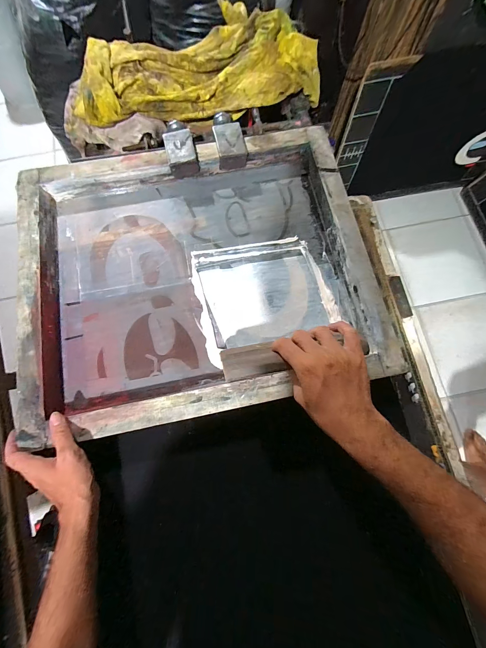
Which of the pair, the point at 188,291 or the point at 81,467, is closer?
the point at 81,467

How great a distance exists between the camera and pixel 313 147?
502mm

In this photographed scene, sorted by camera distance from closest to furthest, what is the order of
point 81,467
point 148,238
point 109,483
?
1. point 81,467
2. point 109,483
3. point 148,238

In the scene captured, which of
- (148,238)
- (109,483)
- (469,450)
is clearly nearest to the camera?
(109,483)

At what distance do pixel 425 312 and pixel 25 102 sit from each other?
7.447 feet

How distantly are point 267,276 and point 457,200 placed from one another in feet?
4.64

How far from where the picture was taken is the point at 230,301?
1.560 feet

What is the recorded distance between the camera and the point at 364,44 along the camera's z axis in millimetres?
999

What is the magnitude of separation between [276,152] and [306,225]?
0.15 meters

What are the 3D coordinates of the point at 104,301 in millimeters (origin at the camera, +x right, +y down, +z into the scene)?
(-242, -41, 456)

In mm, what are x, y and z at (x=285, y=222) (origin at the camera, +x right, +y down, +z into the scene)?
(80, -196, 510)

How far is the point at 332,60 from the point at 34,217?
1.50 metres

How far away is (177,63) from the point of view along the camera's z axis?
0.49 meters

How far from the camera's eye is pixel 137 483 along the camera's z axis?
1.366 feet

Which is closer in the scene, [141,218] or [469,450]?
[141,218]

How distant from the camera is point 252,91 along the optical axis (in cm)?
50.4

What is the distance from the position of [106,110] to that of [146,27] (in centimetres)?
68.7

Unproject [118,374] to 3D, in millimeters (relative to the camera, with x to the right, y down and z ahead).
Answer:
(-205, 80, 437)

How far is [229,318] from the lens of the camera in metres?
0.47

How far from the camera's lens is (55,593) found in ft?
0.96

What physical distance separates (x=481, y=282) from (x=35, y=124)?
7.847 ft

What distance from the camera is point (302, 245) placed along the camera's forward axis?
0.50 metres

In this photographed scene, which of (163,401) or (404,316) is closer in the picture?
(163,401)
